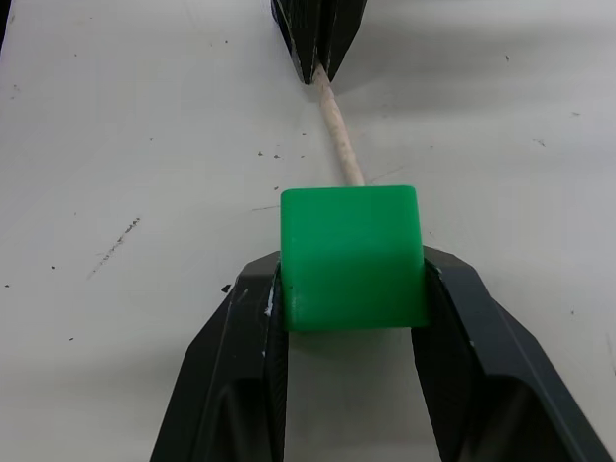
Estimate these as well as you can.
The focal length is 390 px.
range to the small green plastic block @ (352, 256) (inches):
3.1
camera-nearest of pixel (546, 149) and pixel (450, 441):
pixel (450, 441)
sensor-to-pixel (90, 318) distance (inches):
3.8
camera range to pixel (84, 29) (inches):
5.1
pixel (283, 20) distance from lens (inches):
4.4
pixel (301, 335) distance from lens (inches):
3.6
